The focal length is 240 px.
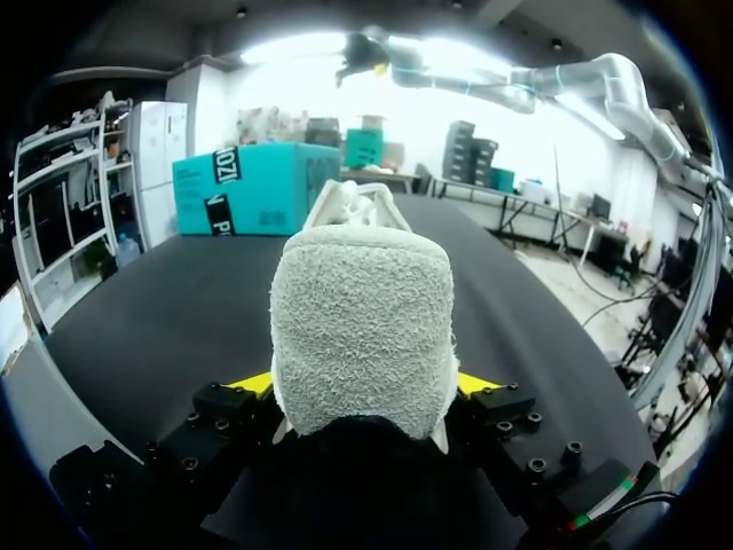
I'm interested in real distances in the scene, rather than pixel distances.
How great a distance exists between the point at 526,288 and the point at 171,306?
1.449ft

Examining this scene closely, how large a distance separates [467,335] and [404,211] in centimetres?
47.5

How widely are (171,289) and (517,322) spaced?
396 mm

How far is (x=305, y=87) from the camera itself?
2376 mm

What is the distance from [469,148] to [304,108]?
7.010ft

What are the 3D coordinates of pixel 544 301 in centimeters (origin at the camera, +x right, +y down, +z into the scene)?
(23.6, 2.8, 25.6)

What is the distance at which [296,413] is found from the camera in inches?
2.57

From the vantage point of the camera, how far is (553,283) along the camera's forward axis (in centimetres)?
202.8

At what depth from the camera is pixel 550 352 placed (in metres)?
0.174

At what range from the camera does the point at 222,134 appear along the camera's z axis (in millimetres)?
2640

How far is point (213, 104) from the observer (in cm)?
221.4

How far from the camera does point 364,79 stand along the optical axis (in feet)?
7.463

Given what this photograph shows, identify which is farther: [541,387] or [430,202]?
[430,202]

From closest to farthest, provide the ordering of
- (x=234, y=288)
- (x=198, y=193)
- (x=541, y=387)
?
(x=541, y=387) < (x=234, y=288) < (x=198, y=193)

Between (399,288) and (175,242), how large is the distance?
0.489 metres

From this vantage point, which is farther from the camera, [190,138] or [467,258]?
[190,138]

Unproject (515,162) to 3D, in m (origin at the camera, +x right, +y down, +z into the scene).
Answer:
(2.018, -1.597, 2.520)

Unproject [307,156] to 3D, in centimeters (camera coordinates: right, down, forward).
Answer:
(-10.2, -21.6, 37.4)

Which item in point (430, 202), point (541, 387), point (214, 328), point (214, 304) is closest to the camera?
point (541, 387)

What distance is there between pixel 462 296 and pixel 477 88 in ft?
2.283

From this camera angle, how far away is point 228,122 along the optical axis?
2560mm

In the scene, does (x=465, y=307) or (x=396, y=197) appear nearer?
(x=465, y=307)

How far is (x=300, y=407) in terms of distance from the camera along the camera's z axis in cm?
6.5
